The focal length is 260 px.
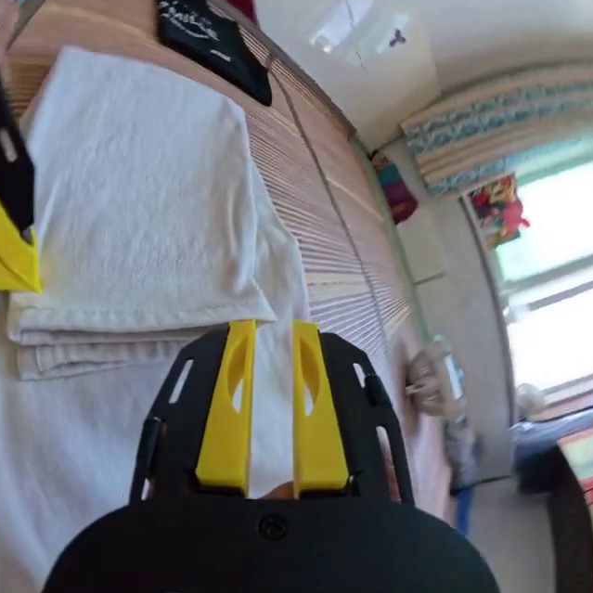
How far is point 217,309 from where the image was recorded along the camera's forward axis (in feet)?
0.743

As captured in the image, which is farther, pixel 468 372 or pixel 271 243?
pixel 468 372

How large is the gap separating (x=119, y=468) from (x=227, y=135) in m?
0.406

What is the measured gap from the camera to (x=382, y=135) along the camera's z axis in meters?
1.897

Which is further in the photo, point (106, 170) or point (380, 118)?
point (380, 118)

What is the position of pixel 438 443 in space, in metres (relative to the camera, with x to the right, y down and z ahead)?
(0.922, 0.892, 1.349)

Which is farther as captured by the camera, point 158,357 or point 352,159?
point 352,159

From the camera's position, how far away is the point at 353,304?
64.2 centimetres

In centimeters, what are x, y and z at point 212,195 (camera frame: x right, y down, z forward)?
(-9.2, -11.6, 27.4)

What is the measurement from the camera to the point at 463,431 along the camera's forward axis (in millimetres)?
1641

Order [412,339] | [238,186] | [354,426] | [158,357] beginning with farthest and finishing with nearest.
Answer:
[412,339] → [238,186] → [158,357] → [354,426]

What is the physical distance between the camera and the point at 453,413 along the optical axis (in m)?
0.832

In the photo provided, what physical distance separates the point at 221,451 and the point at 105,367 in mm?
155

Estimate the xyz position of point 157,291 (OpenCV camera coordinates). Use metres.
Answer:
(-0.112, -0.006, 0.192)

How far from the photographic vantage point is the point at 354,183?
1266 mm

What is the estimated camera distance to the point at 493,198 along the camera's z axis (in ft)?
5.814

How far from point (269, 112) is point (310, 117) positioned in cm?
49.9

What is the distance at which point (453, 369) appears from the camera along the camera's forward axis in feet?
3.105

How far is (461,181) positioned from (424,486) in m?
2.004

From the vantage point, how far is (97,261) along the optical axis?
0.163 meters

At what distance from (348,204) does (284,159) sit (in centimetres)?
43.4

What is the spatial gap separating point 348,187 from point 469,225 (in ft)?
4.424

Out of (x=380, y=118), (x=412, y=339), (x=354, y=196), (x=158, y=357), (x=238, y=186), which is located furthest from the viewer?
(x=380, y=118)
